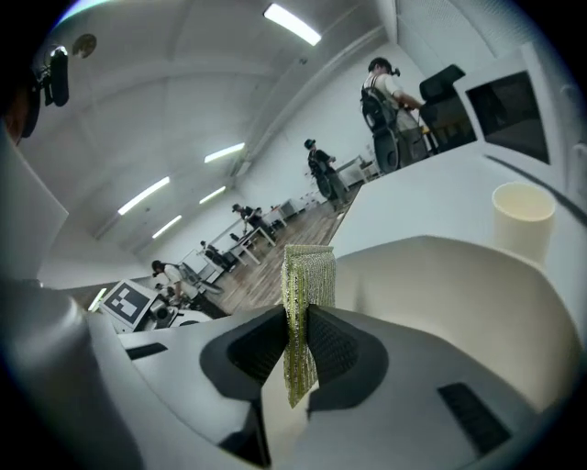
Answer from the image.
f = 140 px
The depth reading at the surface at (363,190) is 2 ft.
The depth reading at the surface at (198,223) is 15 ft.
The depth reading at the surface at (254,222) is 13 ft.
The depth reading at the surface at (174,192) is 11 ft.
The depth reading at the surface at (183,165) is 10 ft.
